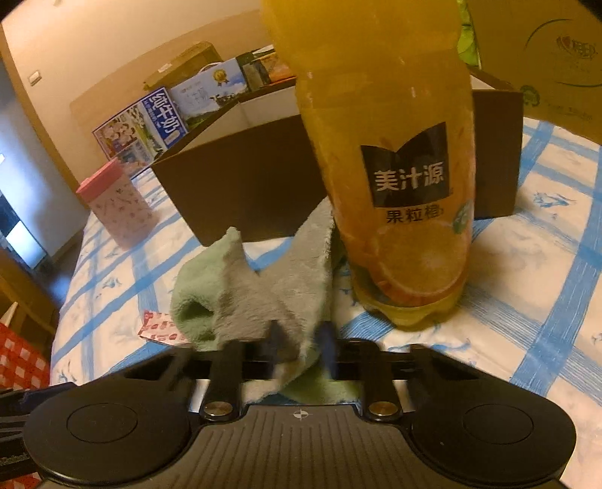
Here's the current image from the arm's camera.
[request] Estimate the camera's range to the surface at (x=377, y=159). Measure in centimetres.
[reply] 10.3 centimetres from the camera.
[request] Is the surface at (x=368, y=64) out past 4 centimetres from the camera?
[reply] yep
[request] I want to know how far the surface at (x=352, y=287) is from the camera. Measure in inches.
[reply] 8.6 inches from the camera.
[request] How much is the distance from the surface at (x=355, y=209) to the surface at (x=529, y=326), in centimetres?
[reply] Best guess: 14.5 centimetres.
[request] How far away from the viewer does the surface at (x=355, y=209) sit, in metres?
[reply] 0.130 metres from the camera.
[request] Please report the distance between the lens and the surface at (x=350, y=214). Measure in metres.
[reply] I'd say 0.137 metres.
